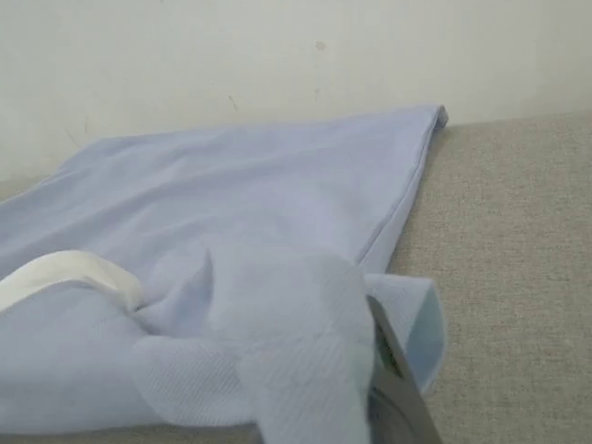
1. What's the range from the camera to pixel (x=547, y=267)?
8.7 inches
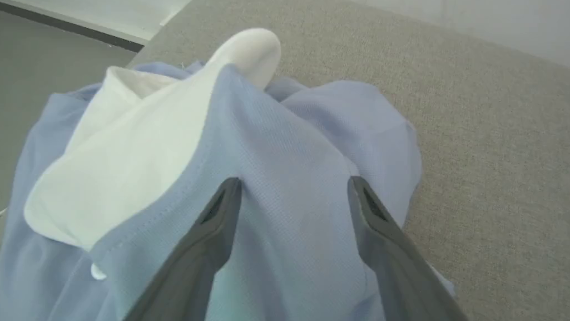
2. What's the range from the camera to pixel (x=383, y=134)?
5.6 inches
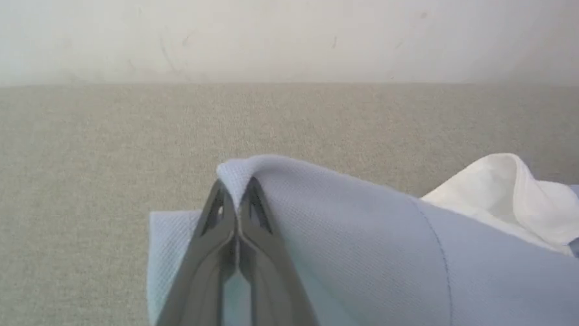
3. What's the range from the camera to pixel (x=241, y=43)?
19.1 inches
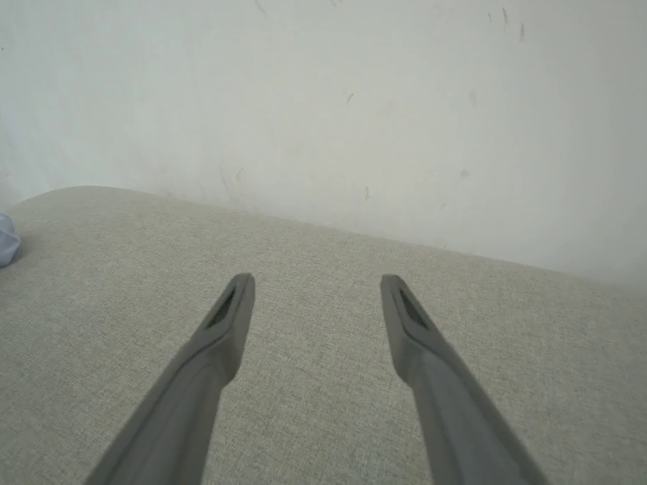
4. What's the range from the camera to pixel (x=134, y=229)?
15.1 inches
